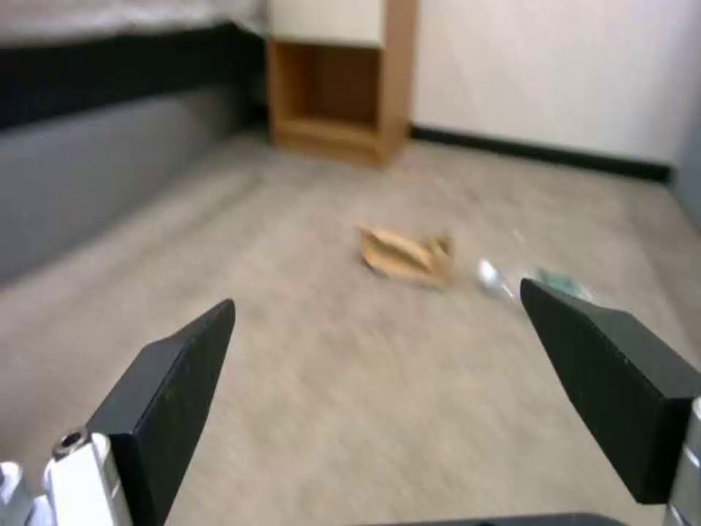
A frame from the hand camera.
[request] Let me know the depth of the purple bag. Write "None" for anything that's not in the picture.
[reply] None
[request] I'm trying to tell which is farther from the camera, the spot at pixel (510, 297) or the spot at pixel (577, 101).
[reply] The more distant is the spot at pixel (577, 101).
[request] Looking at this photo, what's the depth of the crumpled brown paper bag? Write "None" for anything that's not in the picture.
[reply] It's about 67.2 cm away.
